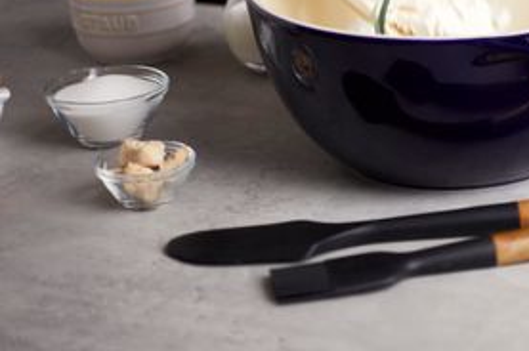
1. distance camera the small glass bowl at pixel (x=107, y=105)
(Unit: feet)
4.8 ft.
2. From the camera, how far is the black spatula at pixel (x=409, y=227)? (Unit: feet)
4.4 ft.
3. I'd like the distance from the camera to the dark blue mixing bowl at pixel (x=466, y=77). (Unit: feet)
4.4 ft.
